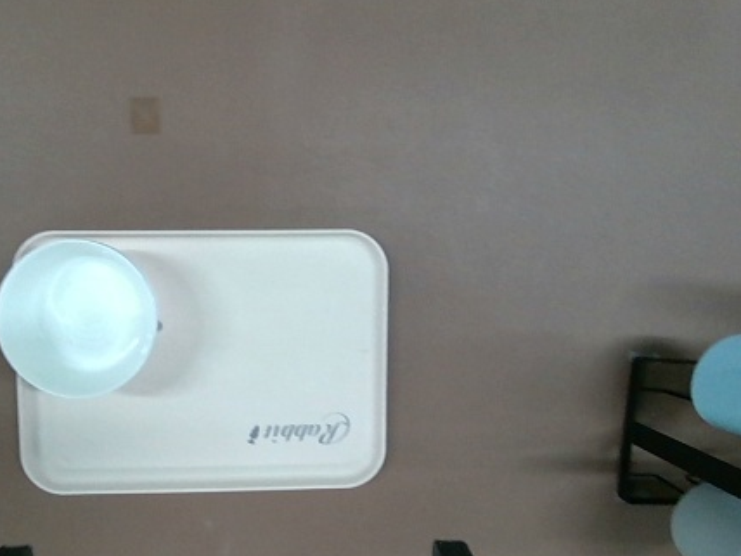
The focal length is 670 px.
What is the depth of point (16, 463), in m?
0.569
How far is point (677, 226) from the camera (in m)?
0.579
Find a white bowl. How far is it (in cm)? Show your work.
Position in the image: (75, 312)
Edges: (75, 239), (75, 395)
Size in pixels = 395 - 239 = 156 px
True size ~ 12.1 cm
Distance from the camera = focal length * true size / size in pixels = 670 * 12.1 / 156 = 52.0 cm
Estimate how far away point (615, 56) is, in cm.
56.2
